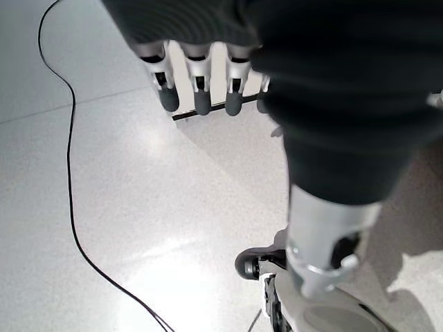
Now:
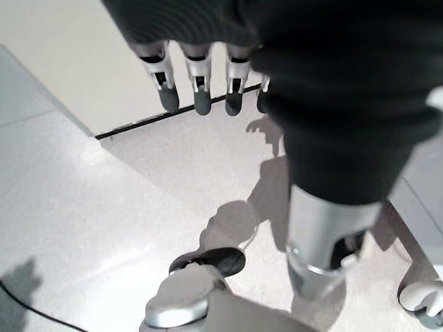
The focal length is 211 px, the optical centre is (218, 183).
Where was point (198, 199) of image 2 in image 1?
[270, 191]
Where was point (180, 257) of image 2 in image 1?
[248, 251]
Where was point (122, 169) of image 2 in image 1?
[195, 151]
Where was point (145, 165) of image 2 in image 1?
[217, 149]
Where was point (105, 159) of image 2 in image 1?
[179, 139]
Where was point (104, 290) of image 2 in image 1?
[169, 268]
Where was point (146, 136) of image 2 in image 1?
[220, 120]
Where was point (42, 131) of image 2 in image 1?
[126, 107]
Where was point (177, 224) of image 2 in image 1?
[246, 214]
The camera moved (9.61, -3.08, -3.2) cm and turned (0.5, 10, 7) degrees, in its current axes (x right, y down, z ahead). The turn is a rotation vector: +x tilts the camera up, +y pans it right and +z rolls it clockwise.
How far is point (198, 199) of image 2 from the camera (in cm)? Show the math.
Match in image 1: (270, 191)
Lens distortion: small
Without the rotation = (270, 191) rotated by (-0.5, -10, -7) degrees = (233, 189)
Disparity in x = 233 - 198 = 35 px
Pixels from centre = 233 - 218 = 15 px
Depth = (focal length × move right - pixels from centre × move ahead) / disparity = (211 × 9.61 - 15 × (-3.2)) / 35 = (2027.71 - (-48)) / 35 = 2075.71 / 35 = 59.3 cm
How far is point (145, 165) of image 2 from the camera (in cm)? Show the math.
Match in image 1: (217, 149)
Lens distortion: small
Without the rotation = (217, 149) rotated by (-0.5, -10, -7) degrees = (176, 153)
Disparity in x = 176 - 145 = 31 px
Pixels from centre = 176 - 218 = -42 px
Depth = (focal length × move right - pixels from centre × move ahead) / disparity = (211 × 9.61 - (-42) × (-3.2)) / 31 = (2027.71 - 134.4) / 31 = 1893.31 / 31 = 61.1 cm
